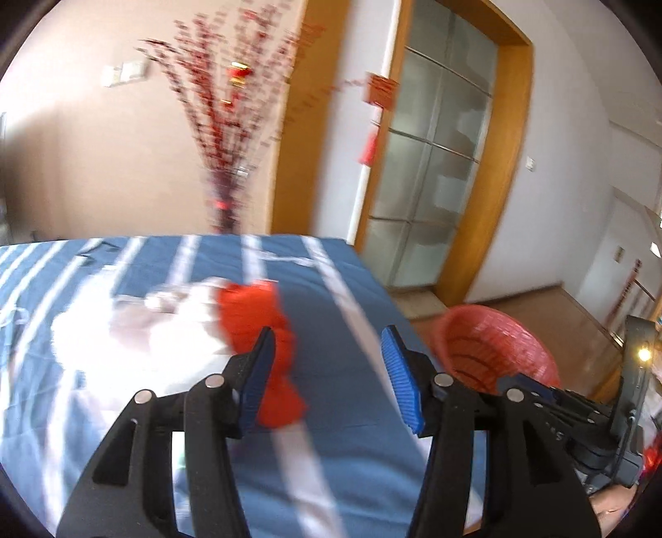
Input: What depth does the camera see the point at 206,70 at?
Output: approx. 33.4 centimetres
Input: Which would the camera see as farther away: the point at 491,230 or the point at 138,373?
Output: the point at 491,230
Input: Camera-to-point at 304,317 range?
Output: approx. 34.4 centimetres
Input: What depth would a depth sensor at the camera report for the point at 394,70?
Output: approx. 71.8 centimetres
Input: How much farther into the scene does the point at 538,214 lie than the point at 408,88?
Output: approx. 46.8 centimetres
